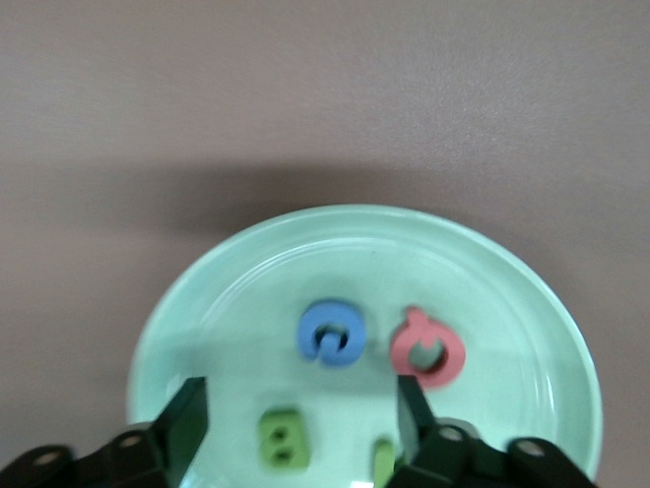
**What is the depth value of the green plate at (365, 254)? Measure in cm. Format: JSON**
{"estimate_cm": 17.0}

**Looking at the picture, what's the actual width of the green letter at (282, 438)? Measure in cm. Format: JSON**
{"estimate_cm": 2.3}

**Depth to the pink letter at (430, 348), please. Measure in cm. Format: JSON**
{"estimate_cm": 17.7}

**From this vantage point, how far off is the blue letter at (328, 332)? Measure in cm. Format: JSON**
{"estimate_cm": 18.0}

